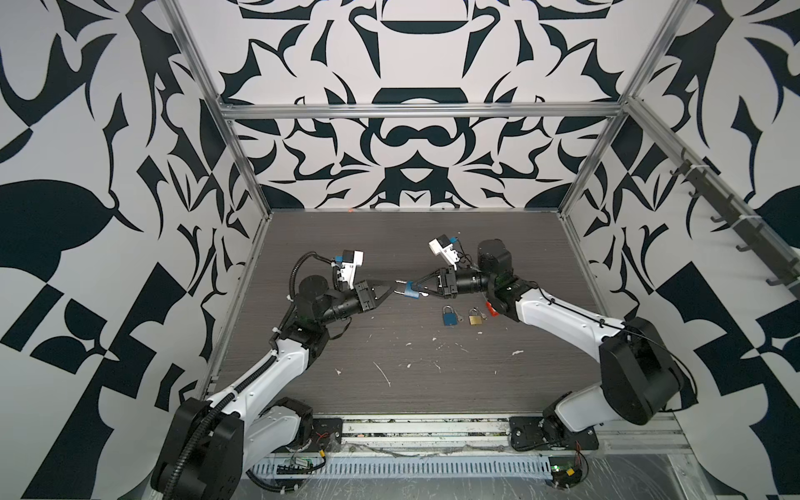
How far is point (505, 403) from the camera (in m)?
0.808
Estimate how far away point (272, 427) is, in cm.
56.6
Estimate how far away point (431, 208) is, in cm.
129.4
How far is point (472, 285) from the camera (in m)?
0.702
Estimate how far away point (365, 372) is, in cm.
85.8
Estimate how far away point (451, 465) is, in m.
0.721
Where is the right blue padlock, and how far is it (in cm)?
(449, 319), 95.7 cm
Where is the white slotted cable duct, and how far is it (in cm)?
(516, 465), 72.4 cm
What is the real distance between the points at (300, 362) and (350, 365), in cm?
31.8
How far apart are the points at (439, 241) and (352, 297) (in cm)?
24.0
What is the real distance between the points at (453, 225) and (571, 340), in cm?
76.7
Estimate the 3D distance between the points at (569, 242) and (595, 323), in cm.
77.4
